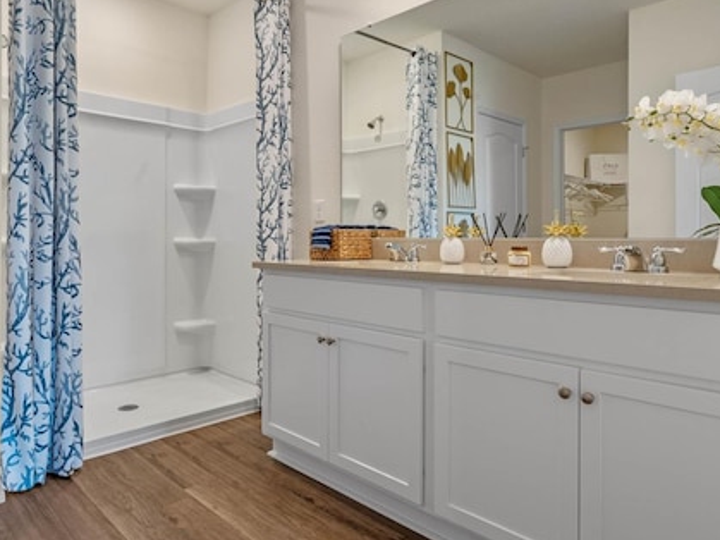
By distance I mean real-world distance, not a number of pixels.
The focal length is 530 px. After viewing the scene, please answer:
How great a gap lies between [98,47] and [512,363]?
3.07 m

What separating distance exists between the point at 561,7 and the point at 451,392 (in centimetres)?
148

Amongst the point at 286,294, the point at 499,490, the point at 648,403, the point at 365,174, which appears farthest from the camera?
the point at 365,174

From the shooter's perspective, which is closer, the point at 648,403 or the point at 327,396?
the point at 648,403

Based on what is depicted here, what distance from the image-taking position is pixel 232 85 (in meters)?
3.45

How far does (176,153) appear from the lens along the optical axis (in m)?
3.56

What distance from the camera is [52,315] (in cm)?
213

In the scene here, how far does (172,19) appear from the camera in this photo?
11.3 feet

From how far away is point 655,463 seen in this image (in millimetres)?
1331

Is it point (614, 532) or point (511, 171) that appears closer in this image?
point (614, 532)

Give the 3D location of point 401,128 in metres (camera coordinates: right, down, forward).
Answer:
(0.19, -0.68, 2.52)

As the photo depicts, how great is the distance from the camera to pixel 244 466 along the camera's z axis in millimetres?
2316

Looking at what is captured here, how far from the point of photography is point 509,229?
218 cm

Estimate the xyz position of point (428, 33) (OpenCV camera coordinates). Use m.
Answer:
(0.30, -1.07, 2.35)

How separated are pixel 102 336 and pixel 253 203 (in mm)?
1275

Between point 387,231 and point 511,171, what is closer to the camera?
point 511,171

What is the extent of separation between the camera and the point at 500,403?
62.6 inches

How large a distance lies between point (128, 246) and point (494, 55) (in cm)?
250

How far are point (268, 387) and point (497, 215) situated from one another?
48.4 inches

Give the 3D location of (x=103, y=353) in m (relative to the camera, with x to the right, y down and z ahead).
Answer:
(-1.64, 0.53, 3.27)

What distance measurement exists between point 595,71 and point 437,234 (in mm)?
883

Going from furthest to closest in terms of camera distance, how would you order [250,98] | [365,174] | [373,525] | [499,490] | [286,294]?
1. [250,98]
2. [365,174]
3. [286,294]
4. [373,525]
5. [499,490]

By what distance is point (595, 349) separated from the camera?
1.41m
